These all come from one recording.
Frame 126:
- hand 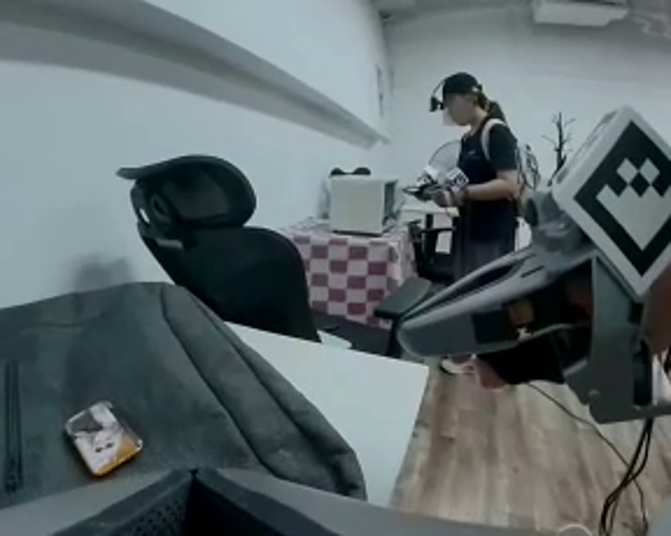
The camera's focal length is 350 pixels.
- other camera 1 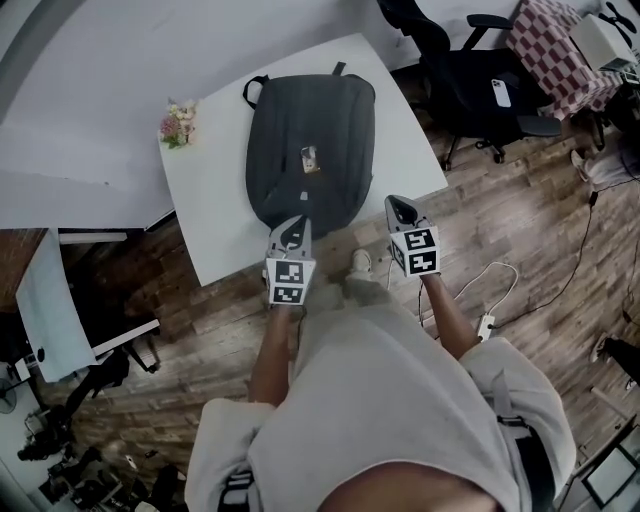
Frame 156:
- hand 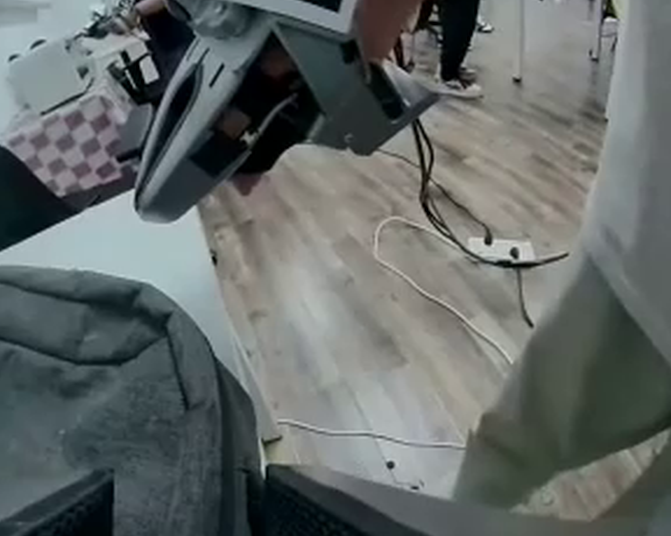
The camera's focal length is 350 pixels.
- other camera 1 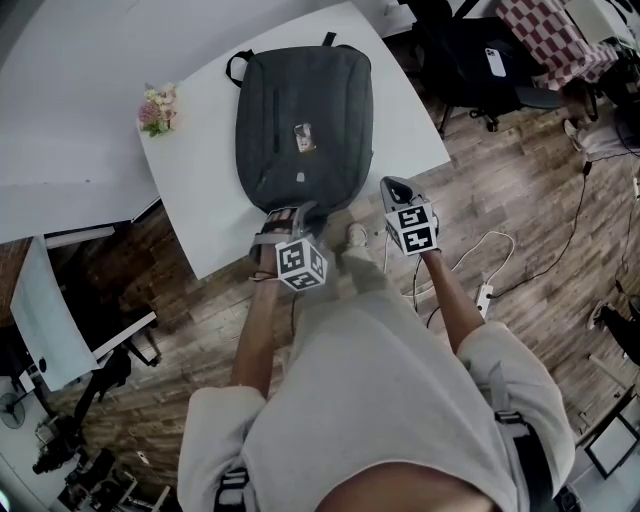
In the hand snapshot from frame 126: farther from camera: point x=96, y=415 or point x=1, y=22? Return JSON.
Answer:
{"estimate": "point x=1, y=22"}
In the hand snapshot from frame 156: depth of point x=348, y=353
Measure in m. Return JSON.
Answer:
{"estimate_m": 0.977}
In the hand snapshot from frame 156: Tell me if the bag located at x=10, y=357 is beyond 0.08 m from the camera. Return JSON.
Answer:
{"estimate": true}
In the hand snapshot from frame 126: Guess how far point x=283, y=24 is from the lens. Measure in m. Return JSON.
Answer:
{"estimate_m": 1.504}
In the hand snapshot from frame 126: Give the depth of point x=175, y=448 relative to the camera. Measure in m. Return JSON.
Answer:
{"estimate_m": 0.218}
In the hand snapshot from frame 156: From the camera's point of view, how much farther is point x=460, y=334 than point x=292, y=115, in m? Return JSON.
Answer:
{"estimate_m": 0.812}
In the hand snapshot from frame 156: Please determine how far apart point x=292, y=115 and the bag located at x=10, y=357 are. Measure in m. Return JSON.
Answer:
{"estimate_m": 0.218}
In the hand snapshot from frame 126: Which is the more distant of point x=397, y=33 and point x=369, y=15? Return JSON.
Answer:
{"estimate": "point x=397, y=33"}
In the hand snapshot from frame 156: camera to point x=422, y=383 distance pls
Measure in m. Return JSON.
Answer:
{"estimate_m": 0.906}
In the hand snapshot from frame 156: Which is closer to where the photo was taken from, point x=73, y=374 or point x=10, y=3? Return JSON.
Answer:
{"estimate": "point x=73, y=374"}
